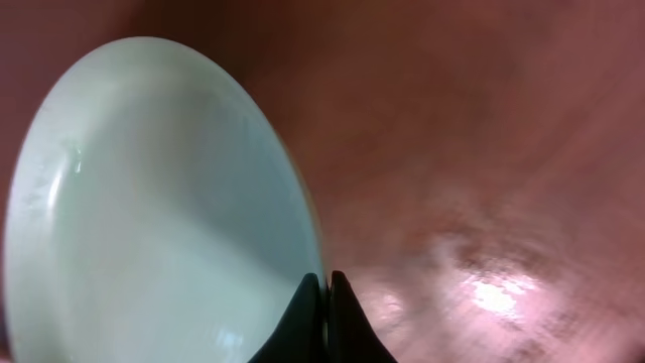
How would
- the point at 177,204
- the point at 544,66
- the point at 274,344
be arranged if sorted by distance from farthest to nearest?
1. the point at 544,66
2. the point at 177,204
3. the point at 274,344

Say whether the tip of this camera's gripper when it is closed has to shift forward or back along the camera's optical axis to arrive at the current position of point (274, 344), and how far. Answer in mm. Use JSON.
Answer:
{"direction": "back", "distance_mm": 34}

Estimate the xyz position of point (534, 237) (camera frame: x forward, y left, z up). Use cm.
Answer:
(23.2, -15.4, -4.1)

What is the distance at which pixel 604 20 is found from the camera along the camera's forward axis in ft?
0.687

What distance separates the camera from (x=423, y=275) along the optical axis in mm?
244

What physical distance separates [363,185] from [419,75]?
0.283 ft

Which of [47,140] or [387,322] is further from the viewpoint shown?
[387,322]

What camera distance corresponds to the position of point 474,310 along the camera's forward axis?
24.3 centimetres

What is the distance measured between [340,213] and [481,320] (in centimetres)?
13.3

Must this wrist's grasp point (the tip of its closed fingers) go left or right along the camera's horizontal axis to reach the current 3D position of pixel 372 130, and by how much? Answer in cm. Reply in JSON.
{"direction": "right", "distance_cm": 3.8}

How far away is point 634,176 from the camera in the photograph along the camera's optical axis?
0.722 feet

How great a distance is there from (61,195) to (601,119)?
31.0 centimetres

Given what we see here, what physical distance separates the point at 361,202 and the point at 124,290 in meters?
0.160

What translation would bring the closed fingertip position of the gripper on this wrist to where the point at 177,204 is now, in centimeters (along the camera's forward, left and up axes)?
(2.1, 5.0, 2.6)

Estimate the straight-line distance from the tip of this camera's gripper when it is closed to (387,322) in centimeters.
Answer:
18.2

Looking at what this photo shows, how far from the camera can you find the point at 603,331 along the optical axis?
0.771 ft

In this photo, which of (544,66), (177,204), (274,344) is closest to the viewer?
(274,344)

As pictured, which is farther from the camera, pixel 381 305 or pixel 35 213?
pixel 381 305

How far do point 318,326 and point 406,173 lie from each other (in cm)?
17.9

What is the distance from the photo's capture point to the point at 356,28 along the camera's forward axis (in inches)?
8.89

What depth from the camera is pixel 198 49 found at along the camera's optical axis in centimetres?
23.9

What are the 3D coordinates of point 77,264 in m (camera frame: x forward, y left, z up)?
(0.133, 0.100, -0.035)

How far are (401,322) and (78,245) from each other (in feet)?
0.712

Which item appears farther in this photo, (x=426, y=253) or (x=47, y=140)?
(x=426, y=253)

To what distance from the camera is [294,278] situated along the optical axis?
0.346ft

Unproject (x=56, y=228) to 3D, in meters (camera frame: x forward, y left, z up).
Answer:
(0.133, 0.108, -0.020)

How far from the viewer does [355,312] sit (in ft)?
0.235
